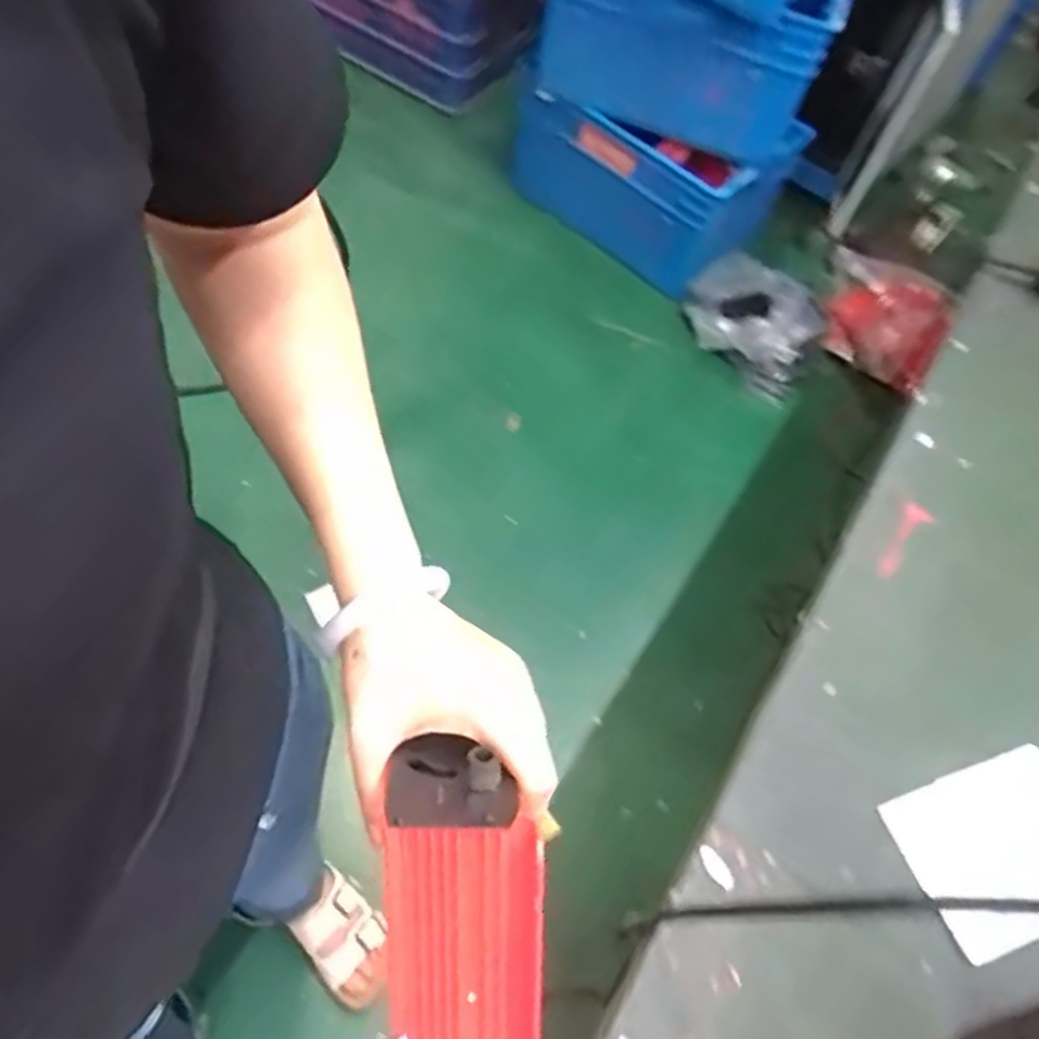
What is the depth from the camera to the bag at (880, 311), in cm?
177.4
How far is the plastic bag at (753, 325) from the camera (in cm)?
180.3
